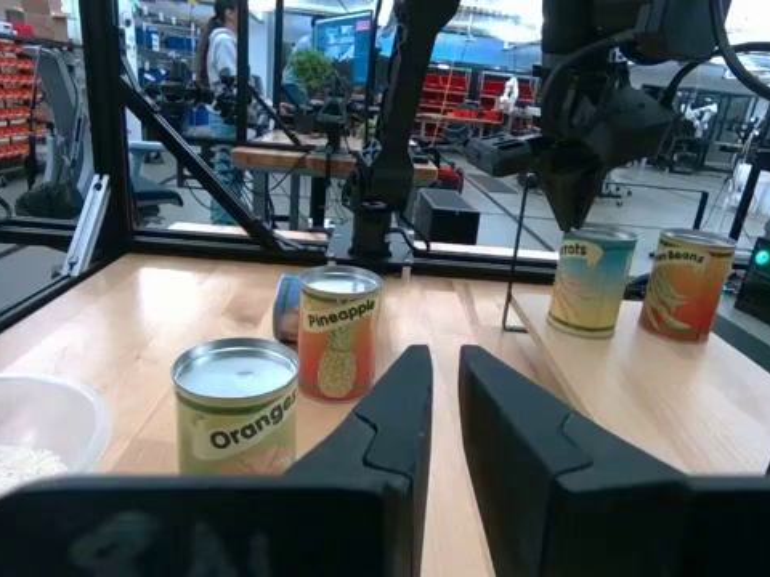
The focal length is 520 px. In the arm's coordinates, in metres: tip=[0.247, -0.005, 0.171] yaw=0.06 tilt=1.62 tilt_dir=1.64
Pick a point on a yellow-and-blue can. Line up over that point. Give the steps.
Yellow-and-blue can: at (591, 287)
Spot straight below the gripper: below the image
Error right in the image: about 0.170 m
Error up in the image: about 0.358 m
Image right, in the arm's axes = (cos(yaw), sin(yaw)) = (cos(0.06), sin(0.06)) = (0.998, 0.060)
Image up, in the arm's axes = (-sin(yaw), cos(yaw)) = (-0.060, 0.998)
Move = error right * image right + error up * image up = 0.170 * (0.998, 0.060) + 0.358 * (-0.060, 0.998) = (0.148, 0.367) m
Goal = tip + move = (0.247, -0.005) + (0.148, 0.367) = (0.395, 0.362) m
Length of the move = sqrt(0.148^2 + 0.367^2) = 0.396 m
Lined up already (within 0.02 m)? 0.396 >= 0.02, so no
